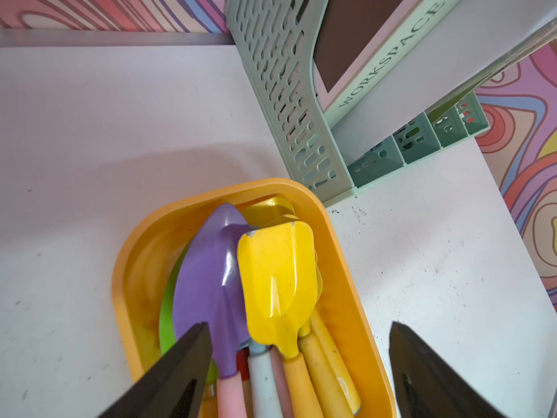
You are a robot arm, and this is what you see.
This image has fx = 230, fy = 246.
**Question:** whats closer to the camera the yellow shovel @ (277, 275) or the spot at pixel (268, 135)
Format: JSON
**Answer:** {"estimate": "yellow shovel @ (277, 275)"}

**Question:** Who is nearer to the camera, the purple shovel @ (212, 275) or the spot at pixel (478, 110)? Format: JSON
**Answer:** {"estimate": "purple shovel @ (212, 275)"}

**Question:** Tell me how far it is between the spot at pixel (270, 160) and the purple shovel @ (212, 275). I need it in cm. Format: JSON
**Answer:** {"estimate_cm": 15}

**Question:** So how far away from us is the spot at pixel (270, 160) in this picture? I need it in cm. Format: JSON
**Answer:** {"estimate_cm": 28}

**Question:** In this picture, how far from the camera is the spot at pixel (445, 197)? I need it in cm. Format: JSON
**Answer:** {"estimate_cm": 40}

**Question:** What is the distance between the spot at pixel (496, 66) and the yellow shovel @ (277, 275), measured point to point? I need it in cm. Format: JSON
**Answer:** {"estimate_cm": 28}

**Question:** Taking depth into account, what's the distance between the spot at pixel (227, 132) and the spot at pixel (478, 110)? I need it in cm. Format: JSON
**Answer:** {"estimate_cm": 39}

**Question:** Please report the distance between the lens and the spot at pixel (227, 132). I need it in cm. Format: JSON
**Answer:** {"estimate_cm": 26}

